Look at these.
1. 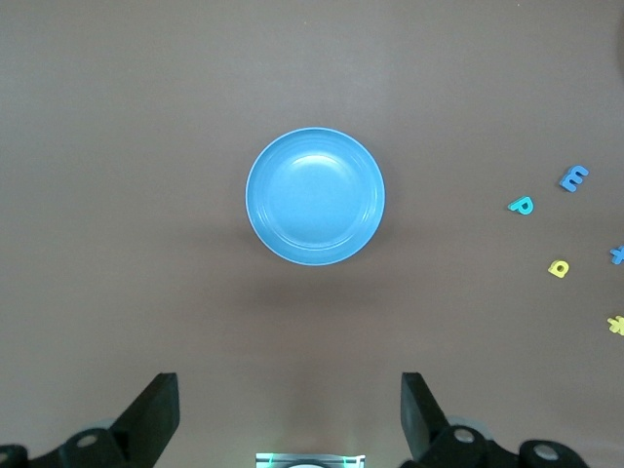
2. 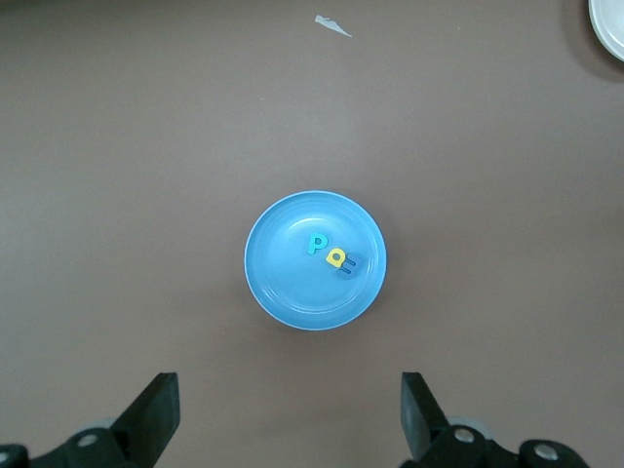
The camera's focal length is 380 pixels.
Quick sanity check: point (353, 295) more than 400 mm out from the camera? Yep.
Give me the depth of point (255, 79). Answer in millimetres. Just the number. 522
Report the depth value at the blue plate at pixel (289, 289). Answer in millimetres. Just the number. 547
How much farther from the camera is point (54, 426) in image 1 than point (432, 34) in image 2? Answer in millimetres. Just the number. 129
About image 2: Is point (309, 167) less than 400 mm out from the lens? Nope.
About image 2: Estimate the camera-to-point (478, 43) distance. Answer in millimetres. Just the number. 521
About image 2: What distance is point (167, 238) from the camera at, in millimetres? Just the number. 543
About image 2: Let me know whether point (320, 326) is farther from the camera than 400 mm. Yep.
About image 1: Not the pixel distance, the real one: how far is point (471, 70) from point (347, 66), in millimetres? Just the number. 174
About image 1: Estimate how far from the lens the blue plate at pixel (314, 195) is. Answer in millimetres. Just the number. 554
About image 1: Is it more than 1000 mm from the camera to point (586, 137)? Nope.
